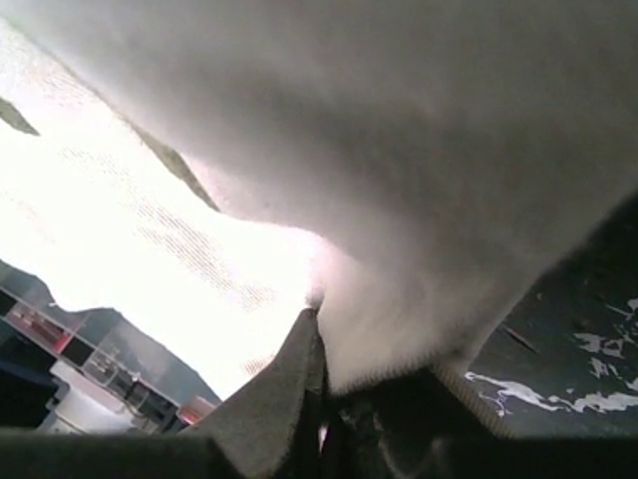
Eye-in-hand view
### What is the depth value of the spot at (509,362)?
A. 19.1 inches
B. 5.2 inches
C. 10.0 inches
B

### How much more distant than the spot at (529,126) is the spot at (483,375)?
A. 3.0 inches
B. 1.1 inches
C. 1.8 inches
A

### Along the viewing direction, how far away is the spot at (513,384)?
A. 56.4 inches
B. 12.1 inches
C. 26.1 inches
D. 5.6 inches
D

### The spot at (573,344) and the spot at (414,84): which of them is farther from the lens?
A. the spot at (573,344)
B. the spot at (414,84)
A

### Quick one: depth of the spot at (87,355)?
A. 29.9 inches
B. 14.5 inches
A

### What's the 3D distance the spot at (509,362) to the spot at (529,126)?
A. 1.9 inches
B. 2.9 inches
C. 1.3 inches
B

